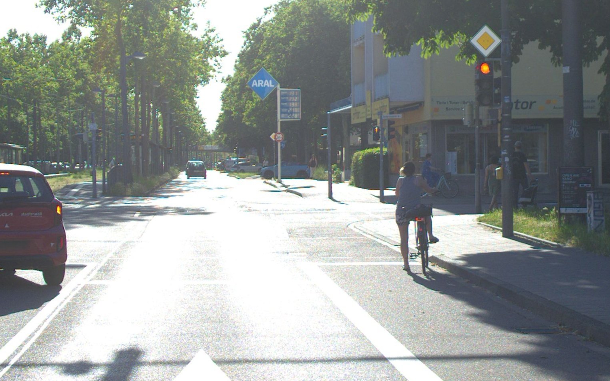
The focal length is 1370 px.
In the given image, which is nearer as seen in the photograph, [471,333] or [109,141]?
[471,333]

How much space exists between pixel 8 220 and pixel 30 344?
15.9 ft

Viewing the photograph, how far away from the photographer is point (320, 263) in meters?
20.3

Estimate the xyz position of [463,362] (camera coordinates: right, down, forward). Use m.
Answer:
(1.24, 1.35, 10.80)

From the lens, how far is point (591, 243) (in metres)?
21.0

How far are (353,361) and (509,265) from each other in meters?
8.20

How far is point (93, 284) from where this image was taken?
1680 centimetres

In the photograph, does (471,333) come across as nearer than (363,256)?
Yes

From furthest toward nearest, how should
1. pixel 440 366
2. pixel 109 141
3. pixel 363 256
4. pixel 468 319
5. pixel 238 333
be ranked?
pixel 109 141 → pixel 363 256 → pixel 468 319 → pixel 238 333 → pixel 440 366

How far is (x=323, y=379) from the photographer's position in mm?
9999

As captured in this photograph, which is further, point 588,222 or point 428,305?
point 588,222

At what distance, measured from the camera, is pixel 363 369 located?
10.4m

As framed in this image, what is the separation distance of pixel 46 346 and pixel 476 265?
8.51m

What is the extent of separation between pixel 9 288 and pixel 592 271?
7.15 meters

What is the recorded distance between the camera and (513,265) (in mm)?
18462

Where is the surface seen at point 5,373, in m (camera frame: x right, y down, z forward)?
(-2.18, 1.33, 10.02)

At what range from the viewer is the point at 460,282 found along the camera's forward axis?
690 inches

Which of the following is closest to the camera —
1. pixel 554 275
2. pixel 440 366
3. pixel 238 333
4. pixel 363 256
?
pixel 440 366

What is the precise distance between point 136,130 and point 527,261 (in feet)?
154

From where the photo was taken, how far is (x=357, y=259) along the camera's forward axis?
2123cm

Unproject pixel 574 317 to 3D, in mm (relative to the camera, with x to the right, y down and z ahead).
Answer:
(2579, 1204, 13132)

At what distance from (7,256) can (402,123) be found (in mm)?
38250

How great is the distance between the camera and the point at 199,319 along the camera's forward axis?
13.4 metres
